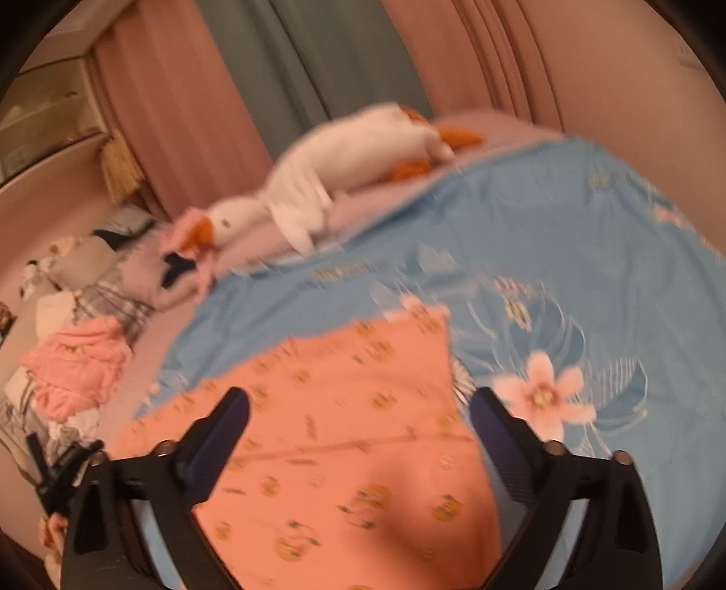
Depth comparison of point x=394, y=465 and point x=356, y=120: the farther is point x=356, y=120.
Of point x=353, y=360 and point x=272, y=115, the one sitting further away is point x=272, y=115.
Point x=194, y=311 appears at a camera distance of 69.2 cm.
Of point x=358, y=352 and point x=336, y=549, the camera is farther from point x=358, y=352.
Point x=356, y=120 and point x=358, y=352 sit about 58.1 cm from each other.
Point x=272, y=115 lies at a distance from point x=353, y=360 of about 132.2 cm.
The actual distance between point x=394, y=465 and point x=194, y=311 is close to 69.8 cm.
